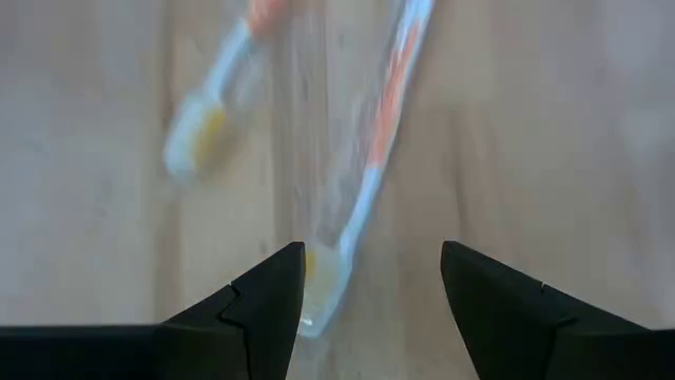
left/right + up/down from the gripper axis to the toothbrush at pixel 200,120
0.069 m to the left, 0.035 m up

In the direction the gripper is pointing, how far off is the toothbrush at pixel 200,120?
0.048 m

